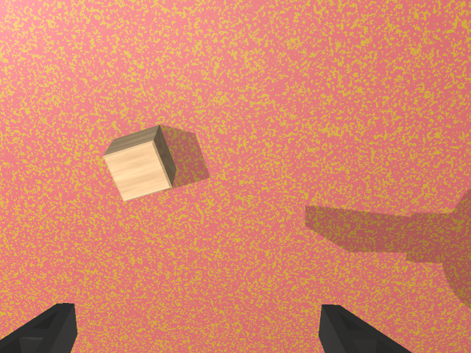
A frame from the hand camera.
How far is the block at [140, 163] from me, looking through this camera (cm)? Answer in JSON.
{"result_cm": 19.5}
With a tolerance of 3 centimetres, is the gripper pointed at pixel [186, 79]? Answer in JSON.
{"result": false}
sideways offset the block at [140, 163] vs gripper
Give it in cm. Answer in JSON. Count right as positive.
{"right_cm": -2.7}
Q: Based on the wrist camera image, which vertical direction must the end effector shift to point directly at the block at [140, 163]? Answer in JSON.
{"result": "up"}
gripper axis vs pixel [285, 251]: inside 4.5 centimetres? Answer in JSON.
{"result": false}
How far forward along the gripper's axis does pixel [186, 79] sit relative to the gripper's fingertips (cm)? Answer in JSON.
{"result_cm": 10.9}
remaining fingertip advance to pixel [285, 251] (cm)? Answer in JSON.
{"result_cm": 11.8}
